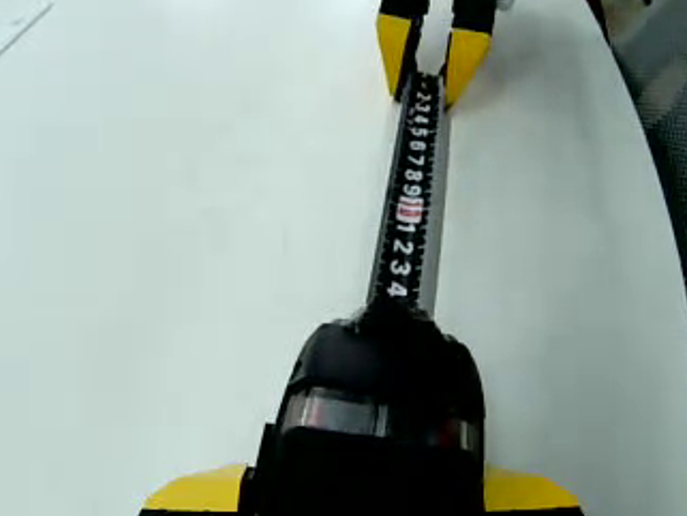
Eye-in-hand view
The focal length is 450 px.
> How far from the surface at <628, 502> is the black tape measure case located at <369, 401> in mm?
Around 137 mm.
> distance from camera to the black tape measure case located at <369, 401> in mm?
Around 86 mm.
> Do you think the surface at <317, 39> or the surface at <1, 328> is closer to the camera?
The surface at <1, 328>.
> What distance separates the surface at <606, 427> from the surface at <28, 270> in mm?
Around 288 mm.
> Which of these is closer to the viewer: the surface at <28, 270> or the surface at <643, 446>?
The surface at <643, 446>.
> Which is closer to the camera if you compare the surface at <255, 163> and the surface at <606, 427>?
The surface at <606, 427>.
